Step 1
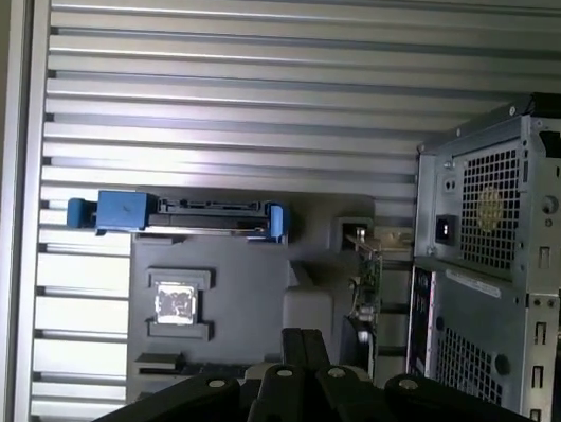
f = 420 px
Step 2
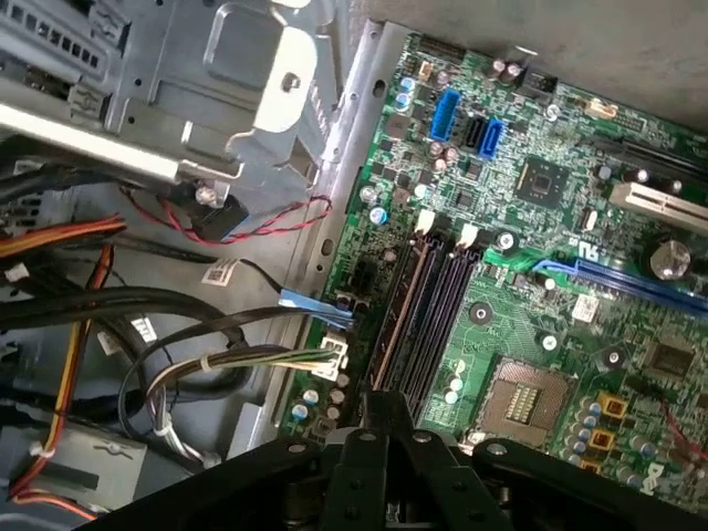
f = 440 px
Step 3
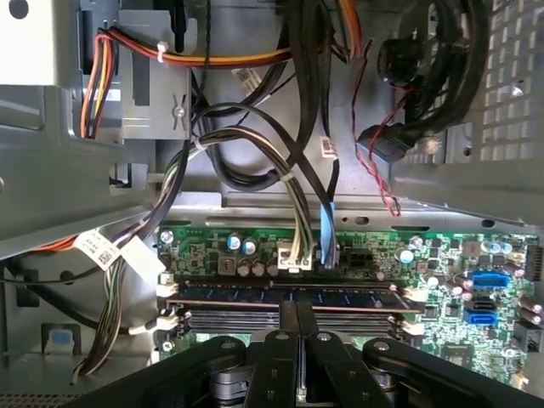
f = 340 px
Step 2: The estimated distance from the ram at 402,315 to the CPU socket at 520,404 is 0.084 m.
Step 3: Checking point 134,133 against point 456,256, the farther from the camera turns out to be point 456,256.
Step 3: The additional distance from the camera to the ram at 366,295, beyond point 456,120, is 0.062 m.
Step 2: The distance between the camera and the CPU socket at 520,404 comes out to 0.231 m.
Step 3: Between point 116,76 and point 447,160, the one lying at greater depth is point 116,76.
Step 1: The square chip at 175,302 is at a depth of 0.359 m.
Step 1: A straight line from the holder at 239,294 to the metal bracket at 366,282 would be 0.114 m long.
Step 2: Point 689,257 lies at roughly 0.218 m from the camera.
